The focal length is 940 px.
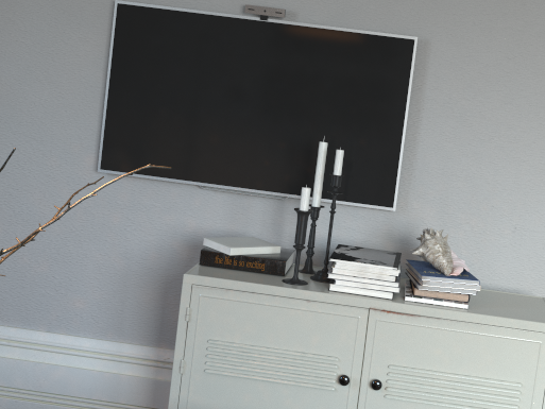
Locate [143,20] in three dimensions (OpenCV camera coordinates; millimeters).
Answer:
(-447, -642, 3313)

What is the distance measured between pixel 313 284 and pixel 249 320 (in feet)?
0.77

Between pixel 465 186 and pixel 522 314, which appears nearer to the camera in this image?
pixel 522 314

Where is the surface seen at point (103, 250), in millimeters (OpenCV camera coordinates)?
(-604, 162, 3479)

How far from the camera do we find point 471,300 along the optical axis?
2.97m

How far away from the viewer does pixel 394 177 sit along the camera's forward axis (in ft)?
10.7

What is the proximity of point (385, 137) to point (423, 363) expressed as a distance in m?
0.82

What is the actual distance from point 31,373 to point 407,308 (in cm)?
149

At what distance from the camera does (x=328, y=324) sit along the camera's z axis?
2.86 meters

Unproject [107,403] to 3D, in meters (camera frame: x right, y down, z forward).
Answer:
(-0.59, 0.71, 3.51)

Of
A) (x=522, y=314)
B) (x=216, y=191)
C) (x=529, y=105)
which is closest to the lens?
(x=522, y=314)

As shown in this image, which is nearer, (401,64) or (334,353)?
(334,353)

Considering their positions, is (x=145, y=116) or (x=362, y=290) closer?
(x=362, y=290)

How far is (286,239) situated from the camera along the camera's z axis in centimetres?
337

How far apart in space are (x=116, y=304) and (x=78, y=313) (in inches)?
5.8

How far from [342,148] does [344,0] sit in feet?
1.69

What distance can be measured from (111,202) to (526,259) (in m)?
1.49

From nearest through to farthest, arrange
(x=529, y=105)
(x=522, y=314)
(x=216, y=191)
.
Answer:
(x=522, y=314) < (x=529, y=105) < (x=216, y=191)

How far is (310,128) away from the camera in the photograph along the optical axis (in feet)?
10.7

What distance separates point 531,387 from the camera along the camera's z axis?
2.78m

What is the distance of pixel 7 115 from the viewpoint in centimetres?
347

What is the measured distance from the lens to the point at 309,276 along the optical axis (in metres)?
3.06

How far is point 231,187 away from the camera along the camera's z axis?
334 centimetres
